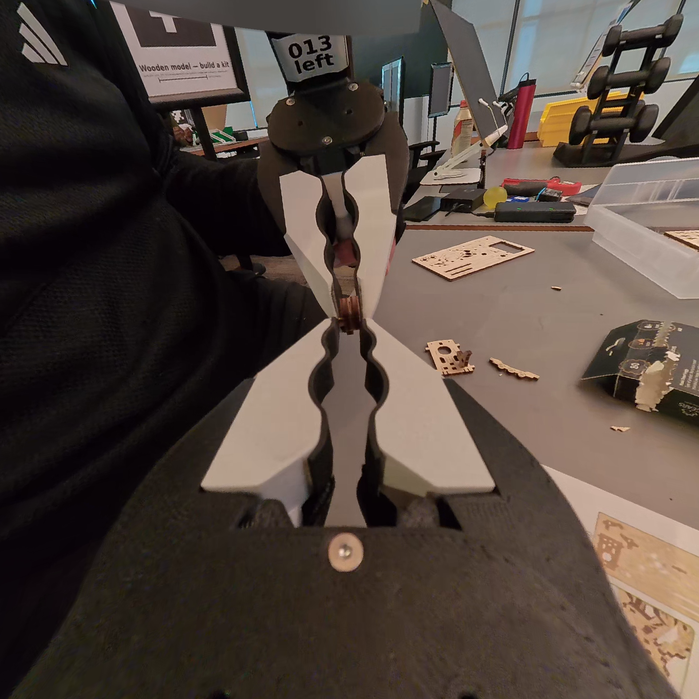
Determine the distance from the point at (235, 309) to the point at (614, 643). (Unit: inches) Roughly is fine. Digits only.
11
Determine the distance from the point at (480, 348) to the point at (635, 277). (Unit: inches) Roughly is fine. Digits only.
10
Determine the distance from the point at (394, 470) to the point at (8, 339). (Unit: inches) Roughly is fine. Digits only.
7
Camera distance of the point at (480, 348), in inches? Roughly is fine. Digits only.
12
